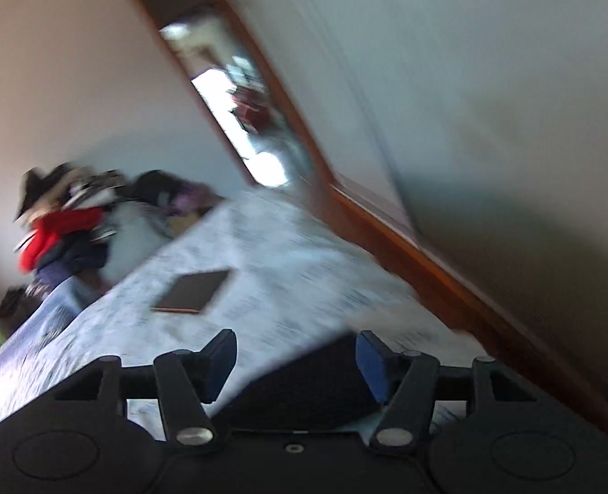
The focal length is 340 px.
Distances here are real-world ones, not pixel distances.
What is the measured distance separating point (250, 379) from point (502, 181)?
0.395m

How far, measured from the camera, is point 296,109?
1405mm

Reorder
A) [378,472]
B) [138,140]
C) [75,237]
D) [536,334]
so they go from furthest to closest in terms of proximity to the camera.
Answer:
[138,140], [75,237], [536,334], [378,472]

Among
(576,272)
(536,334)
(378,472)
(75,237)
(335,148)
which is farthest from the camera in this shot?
(75,237)

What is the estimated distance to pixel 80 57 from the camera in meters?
1.832

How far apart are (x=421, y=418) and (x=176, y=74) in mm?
2627

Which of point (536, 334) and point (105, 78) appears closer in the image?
point (536, 334)

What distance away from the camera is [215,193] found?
2522mm

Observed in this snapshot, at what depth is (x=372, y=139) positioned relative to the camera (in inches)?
30.89

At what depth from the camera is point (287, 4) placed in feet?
2.217

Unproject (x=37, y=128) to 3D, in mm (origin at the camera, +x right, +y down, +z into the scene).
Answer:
(-2081, -970, 1910)

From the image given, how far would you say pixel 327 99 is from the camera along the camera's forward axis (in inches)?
36.40

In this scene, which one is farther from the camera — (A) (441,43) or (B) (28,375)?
(B) (28,375)

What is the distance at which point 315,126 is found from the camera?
1332 mm

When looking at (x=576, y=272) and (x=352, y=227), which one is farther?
(x=352, y=227)

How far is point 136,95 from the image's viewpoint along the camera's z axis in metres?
2.091

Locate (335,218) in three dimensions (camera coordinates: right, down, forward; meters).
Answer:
(0.150, -0.136, 1.574)

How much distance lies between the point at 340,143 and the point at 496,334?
770mm

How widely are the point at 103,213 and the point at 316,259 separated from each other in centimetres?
215.5

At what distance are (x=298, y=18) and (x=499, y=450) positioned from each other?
87.1 cm

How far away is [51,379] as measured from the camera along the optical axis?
1.567ft

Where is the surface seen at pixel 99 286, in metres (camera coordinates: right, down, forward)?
(-1.290, 0.239, 1.839)

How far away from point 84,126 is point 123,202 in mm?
738
